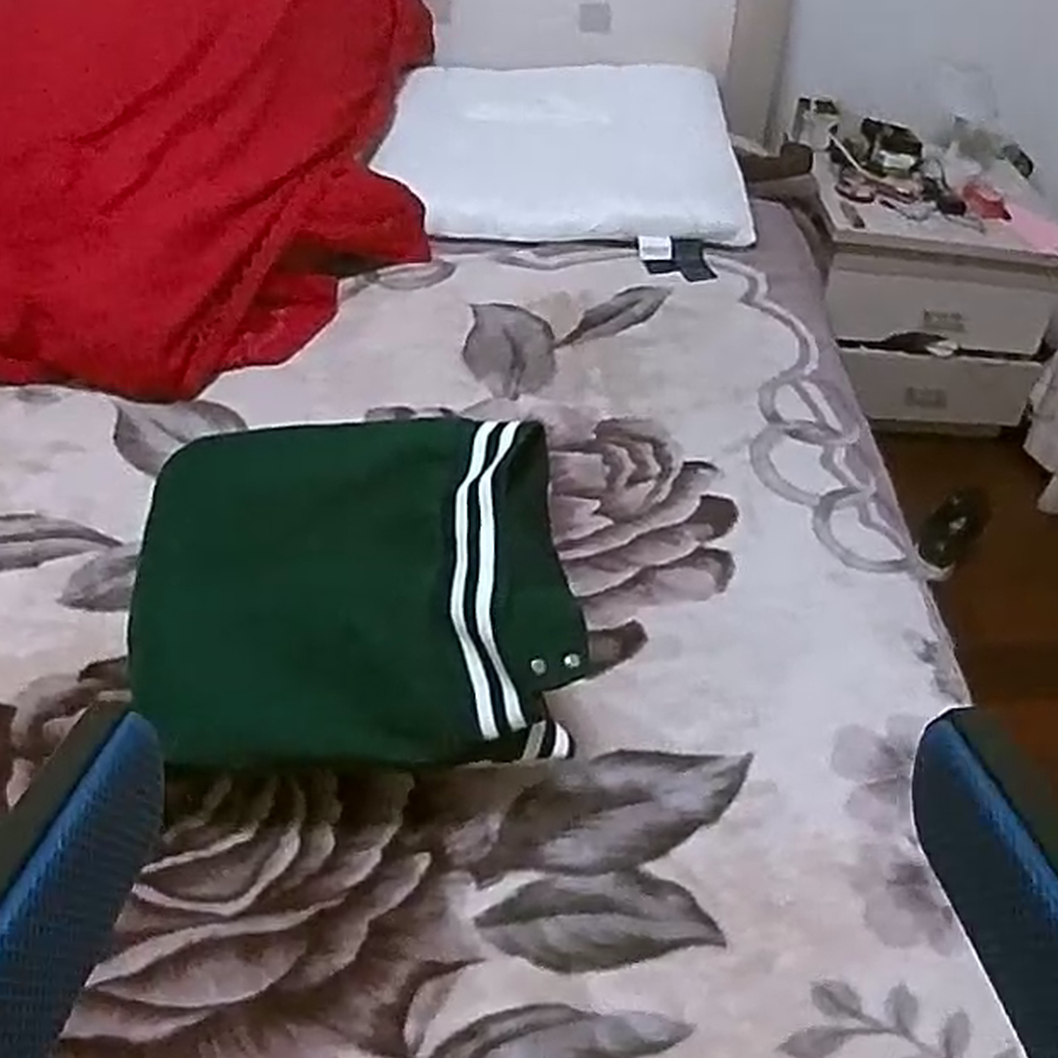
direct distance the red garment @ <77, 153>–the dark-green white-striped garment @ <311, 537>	58.6 cm.
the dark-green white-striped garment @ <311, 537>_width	34.7 cm.
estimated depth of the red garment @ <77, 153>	106.8 cm.
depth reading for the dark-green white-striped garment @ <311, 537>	80.1 cm.
